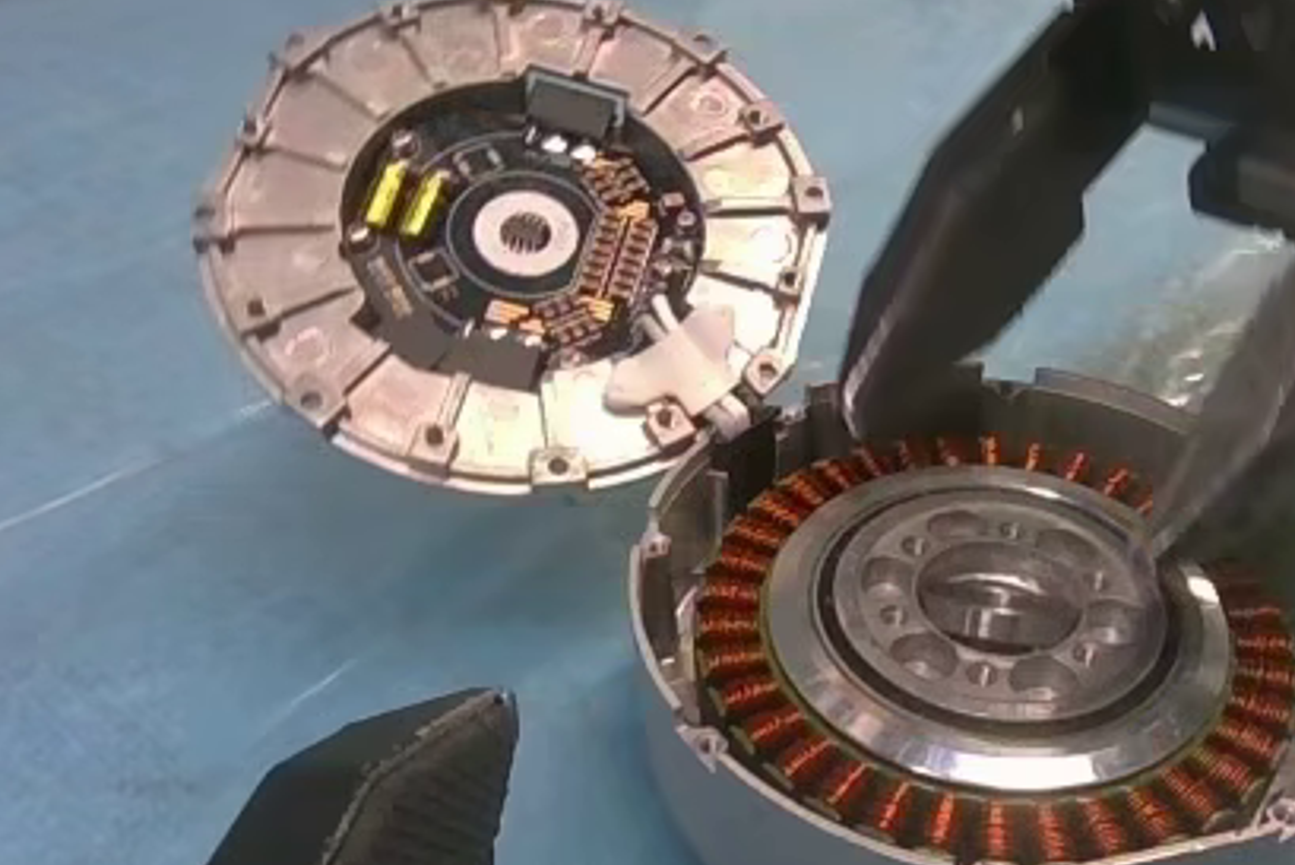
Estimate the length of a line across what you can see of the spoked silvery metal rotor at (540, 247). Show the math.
Actual span ≈ 8.5 cm
Opposite edges: (230, 160), (803, 321)
Span in pixels = √((803 - 230)² + (321 - 160)²) = 595 px
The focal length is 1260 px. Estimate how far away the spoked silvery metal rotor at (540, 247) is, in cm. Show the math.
Depth = focal length × actual span / span in pixels = 1260 × 8.5 / 595 = 18.0 cm
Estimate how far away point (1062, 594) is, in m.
0.16
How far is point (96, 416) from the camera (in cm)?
23.9
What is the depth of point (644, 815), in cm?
17.7
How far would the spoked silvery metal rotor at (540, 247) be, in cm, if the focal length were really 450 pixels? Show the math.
Depth = focal length × actual span / span in pixels = 450 × 8.5 / 595 = 6.4 cm
